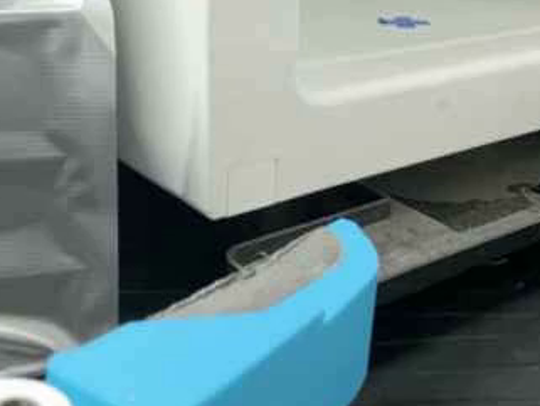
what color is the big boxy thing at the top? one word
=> White
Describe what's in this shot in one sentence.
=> A close-up of a large white boxy object above a dark surface, with a bright blue part with a grey inner face in front and a shiny silver sheet-like item on the left.
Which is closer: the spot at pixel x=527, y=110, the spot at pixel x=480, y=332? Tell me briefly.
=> That would be the spot at pixel x=480, y=332.
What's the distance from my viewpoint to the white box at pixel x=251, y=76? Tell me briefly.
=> Its depth is about 8.5 in.
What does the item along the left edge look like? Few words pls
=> Shiny, silvery and slightly creased
